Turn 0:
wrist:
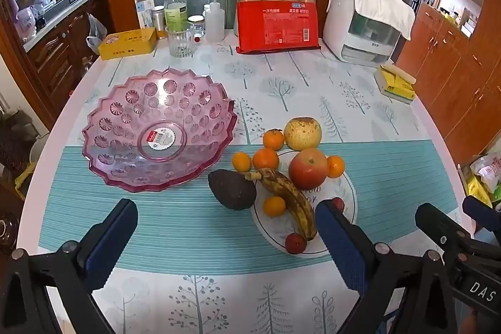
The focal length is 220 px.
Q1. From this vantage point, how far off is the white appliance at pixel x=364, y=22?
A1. The camera is separated from the white appliance at pixel x=364, y=22 by 0.483 meters.

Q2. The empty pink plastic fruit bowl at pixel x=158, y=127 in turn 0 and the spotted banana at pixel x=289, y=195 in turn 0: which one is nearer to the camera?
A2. Depth-wise, of the empty pink plastic fruit bowl at pixel x=158, y=127 in turn 0 and the spotted banana at pixel x=289, y=195 in turn 0, the nearer is the spotted banana.

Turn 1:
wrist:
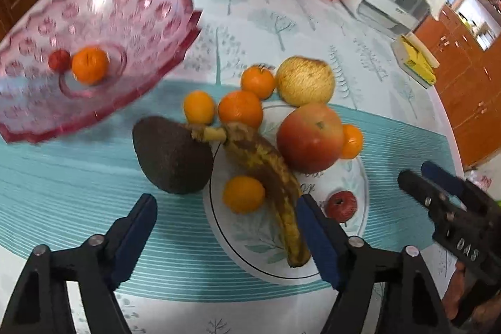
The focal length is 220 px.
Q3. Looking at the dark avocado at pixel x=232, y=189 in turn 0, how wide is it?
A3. The real-world width of the dark avocado at pixel x=232, y=189 in turn 0 is close to 0.053 meters.

